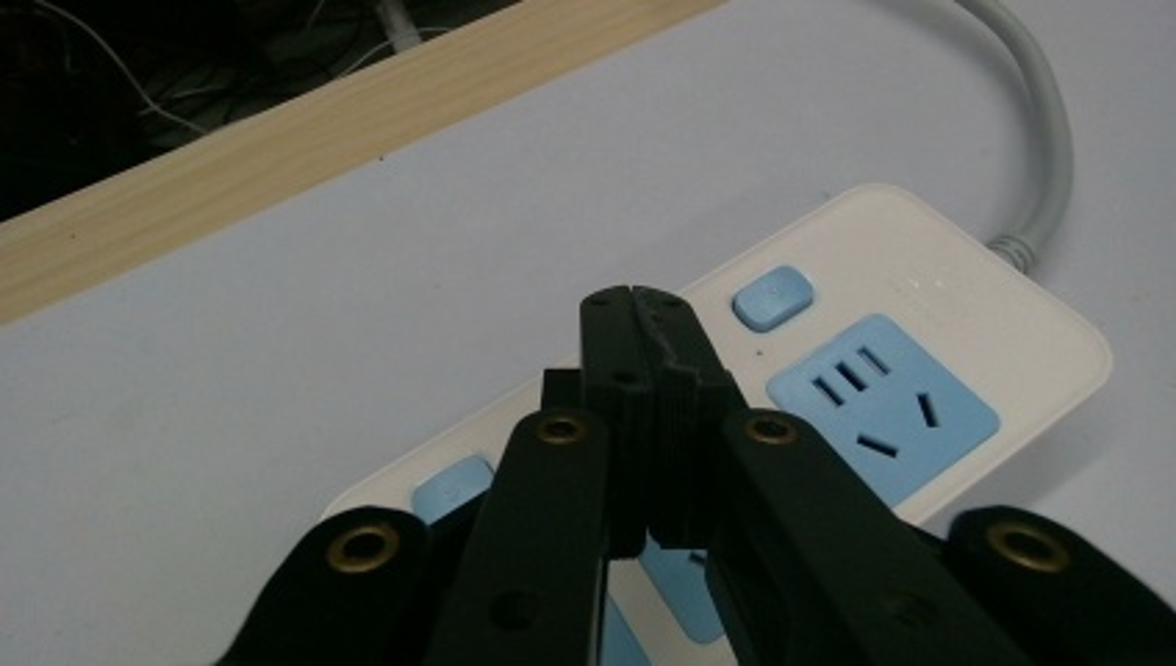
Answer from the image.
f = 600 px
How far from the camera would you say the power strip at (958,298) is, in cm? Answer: 13 centimeters
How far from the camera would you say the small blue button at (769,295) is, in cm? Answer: 14 centimeters
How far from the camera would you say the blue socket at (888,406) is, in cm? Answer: 12 centimeters
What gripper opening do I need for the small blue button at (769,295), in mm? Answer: 12 millimeters
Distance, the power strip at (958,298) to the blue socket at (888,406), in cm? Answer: 3 centimeters
